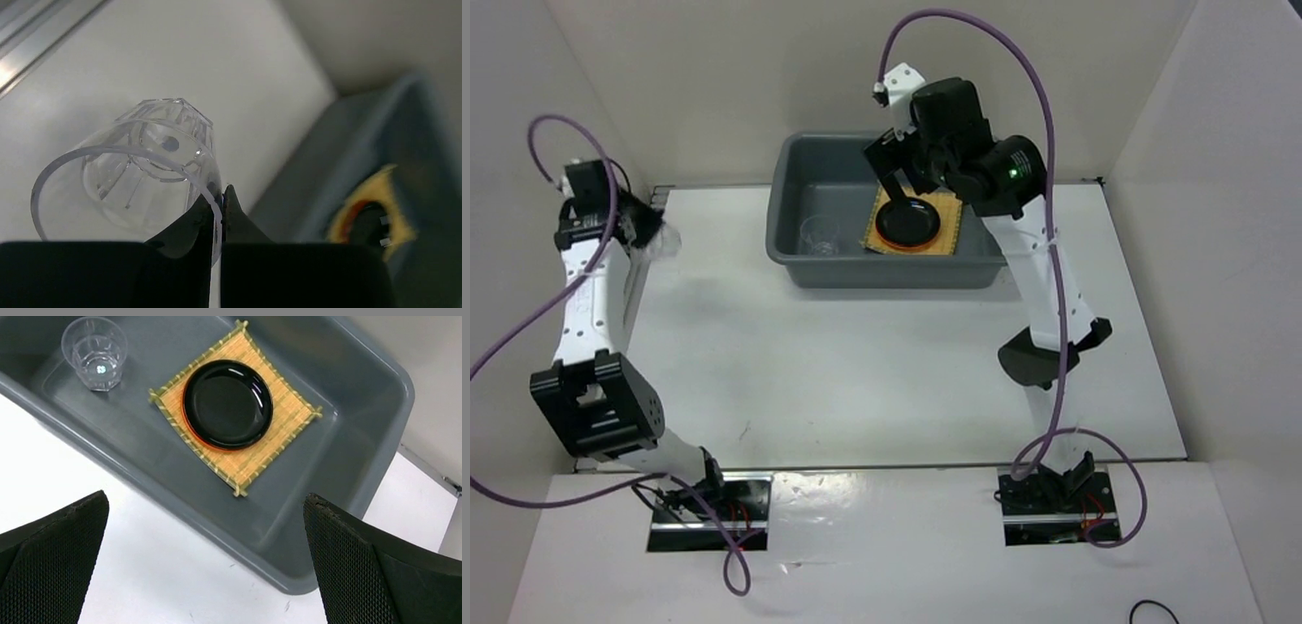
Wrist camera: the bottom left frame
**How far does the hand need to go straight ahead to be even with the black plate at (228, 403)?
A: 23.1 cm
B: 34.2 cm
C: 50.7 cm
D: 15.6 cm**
B

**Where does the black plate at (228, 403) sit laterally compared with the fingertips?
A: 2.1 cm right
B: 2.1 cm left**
A

